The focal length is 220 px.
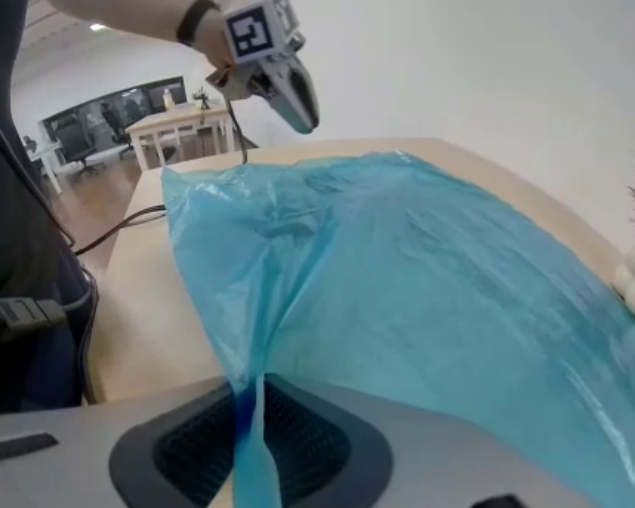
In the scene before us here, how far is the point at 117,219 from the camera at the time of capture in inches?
65.11

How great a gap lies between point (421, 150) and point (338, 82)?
3.289ft

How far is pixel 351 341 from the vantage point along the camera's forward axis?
0.492 feet

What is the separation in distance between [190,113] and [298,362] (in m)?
1.954

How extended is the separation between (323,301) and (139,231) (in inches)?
9.62

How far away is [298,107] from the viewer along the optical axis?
0.947 feet

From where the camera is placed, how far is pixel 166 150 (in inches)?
99.75

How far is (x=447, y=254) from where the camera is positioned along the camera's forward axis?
0.741 feet

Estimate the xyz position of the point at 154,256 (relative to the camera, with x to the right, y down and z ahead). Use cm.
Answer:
(-17.1, 0.2, 19.4)

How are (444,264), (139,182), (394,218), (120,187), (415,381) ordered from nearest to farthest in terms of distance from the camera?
1. (415,381)
2. (444,264)
3. (394,218)
4. (139,182)
5. (120,187)

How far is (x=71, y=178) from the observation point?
2.559 meters

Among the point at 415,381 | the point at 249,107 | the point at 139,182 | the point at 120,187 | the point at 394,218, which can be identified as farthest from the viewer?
the point at 249,107

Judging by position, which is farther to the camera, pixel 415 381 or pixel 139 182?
pixel 139 182

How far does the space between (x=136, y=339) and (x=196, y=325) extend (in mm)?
50

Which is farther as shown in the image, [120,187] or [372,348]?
[120,187]

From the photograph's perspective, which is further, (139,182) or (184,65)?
(184,65)

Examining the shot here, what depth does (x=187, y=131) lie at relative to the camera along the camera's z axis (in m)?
3.639

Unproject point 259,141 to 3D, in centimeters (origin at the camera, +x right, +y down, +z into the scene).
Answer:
(-75.5, -160.5, 288.3)

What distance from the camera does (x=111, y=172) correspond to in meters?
2.619

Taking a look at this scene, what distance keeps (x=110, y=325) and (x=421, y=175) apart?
0.483 meters

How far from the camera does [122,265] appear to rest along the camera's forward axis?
0.585 ft

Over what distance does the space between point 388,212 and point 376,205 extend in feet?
0.058

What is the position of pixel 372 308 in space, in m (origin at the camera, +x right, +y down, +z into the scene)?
(0.041, 0.040, 0.167)
